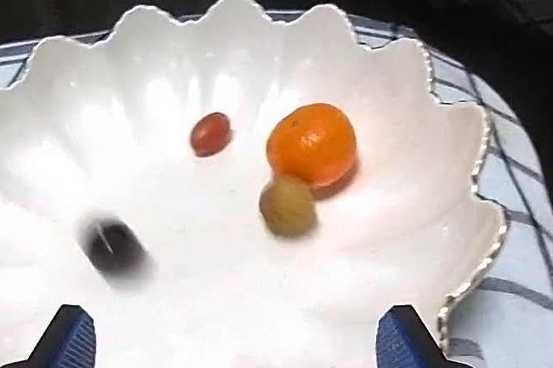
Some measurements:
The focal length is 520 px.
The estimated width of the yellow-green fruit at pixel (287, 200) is 2.6 centimetres.
